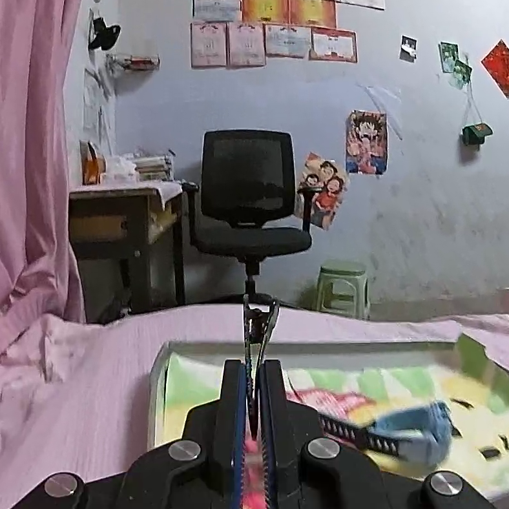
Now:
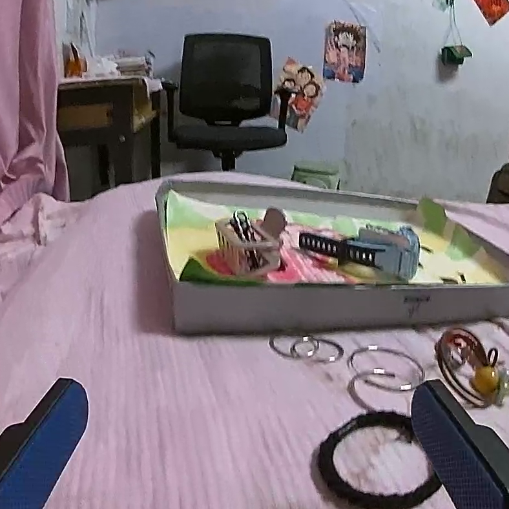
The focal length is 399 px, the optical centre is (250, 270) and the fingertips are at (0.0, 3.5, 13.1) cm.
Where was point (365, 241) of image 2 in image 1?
[390, 425]
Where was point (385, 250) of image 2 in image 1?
[411, 439]
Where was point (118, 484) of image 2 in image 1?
out of view
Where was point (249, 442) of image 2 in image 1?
out of view
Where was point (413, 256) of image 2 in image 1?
[444, 444]
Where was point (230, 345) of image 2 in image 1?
out of view
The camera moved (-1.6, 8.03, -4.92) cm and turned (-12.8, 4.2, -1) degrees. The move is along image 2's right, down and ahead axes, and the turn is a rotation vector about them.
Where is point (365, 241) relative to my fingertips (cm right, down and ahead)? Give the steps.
In image 1: (390, 425)
Lens distortion: too large to triangulate
Estimated depth ~ 33.0 cm
Right of the camera ~ 9.9 cm
Down from the camera ~ -2.5 cm
Offset = (right, down, depth) - fingertips = (9.9, -2.5, 33.0) - (0.0, 3.5, 13.1) = (9.9, -6.0, 19.9) cm
Between the fingers? no
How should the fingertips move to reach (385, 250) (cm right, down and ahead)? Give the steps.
In image 1: (411, 439)
Lens distortion: too large to triangulate
Estimated depth ~ 31.9 cm
Right of the camera ~ 11.3 cm
Down from the camera ~ -1.7 cm
Offset = (right, down, depth) - fingertips = (11.3, -1.7, 31.9) - (0.0, 3.5, 13.1) = (11.3, -5.2, 18.8) cm
Between the fingers? no
